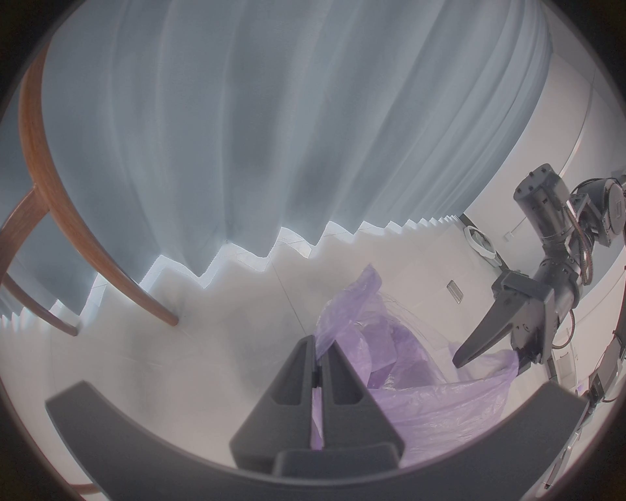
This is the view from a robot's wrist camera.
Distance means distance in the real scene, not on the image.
So how far is point 460,248 from point 380,187? Round it.
=> It's about 1.14 metres.
Which one is more in the foreground, point 380,187 or point 193,275?
=> Point 193,275, by the look of it.
How much distance lies between point 198,290 and point 335,161, point to point? Round it.
=> 0.51 metres or so.
Need depth of point 198,290 from the camera. Round it.
=> Depth: 0.42 metres.
Camera distance of point 460,248? Round it.
=> Looks like 1.10 metres.
